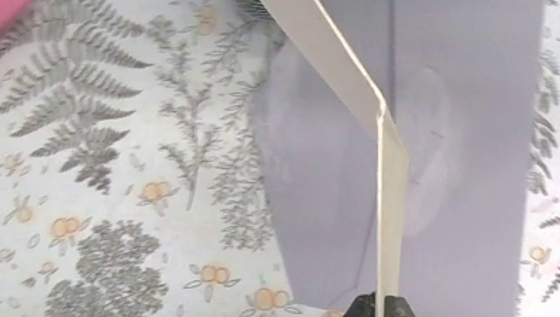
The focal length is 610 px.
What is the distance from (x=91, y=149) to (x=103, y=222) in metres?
0.045

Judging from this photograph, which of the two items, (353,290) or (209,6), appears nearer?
(353,290)

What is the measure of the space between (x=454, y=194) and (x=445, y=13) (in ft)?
0.362

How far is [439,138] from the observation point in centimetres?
35.6

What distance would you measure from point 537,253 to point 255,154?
0.583 feet

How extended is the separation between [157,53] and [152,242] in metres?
0.116

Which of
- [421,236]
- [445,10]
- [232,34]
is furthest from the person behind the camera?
[232,34]

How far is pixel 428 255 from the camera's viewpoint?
345 millimetres

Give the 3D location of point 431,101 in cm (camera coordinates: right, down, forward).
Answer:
(9.1, -3.4, 36.2)

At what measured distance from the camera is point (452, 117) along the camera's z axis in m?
0.358

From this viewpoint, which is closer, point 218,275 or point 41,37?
point 218,275

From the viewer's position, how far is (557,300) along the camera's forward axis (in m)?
0.325

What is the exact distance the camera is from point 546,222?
1.098ft

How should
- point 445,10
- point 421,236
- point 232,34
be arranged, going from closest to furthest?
point 421,236, point 445,10, point 232,34

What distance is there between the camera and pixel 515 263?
0.334 metres

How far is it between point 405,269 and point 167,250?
0.143 metres

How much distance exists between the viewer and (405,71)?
1.209 feet

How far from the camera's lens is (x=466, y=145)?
1.157 ft

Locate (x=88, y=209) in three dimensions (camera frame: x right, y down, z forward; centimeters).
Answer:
(-11.3, 3.2, 39.3)

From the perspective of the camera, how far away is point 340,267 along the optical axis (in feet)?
1.161

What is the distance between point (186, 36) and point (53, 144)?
105 mm

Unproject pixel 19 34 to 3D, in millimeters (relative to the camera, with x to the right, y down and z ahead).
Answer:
(-158, -74, 424)

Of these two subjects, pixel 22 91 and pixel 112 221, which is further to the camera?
pixel 22 91
